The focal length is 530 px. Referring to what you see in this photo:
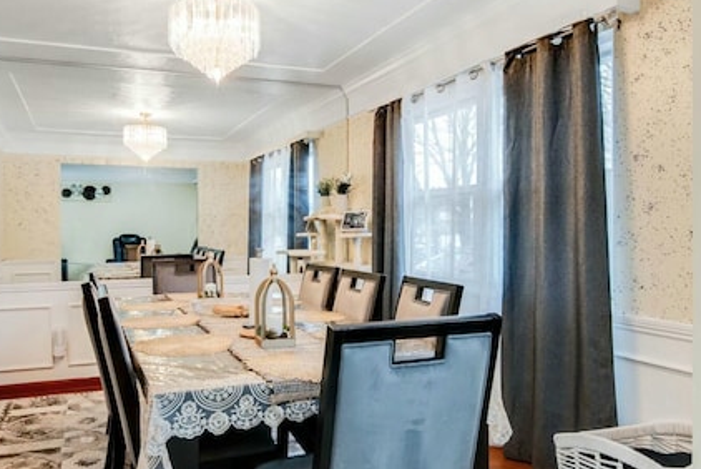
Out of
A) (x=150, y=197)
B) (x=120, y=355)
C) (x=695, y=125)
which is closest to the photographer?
(x=695, y=125)

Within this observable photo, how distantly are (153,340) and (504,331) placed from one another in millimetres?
1803

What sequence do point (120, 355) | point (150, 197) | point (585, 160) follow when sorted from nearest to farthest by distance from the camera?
point (120, 355) < point (585, 160) < point (150, 197)

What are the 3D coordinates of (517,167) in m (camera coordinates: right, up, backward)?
(0.86, 0.36, -2.89)

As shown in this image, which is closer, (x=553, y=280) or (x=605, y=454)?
(x=605, y=454)

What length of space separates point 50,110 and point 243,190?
2.00m

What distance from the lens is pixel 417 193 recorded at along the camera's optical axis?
12.2 feet

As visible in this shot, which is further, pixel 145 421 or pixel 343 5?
pixel 343 5

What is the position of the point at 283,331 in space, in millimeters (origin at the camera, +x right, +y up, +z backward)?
(-264, -373, -2024)

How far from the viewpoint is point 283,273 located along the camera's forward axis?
507 cm

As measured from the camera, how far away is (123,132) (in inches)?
196

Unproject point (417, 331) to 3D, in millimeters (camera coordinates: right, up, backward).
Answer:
(151, -224, -1253)

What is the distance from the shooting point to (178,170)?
212 inches

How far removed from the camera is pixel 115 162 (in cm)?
509

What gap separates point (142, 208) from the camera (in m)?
5.19

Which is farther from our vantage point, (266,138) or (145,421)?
(266,138)

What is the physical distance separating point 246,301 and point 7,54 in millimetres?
2498

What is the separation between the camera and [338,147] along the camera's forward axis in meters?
4.77

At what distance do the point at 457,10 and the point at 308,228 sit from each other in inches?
97.8

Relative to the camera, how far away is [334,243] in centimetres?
475

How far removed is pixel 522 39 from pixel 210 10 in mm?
1630

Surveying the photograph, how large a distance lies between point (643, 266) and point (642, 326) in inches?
9.9

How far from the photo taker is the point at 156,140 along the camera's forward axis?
470cm
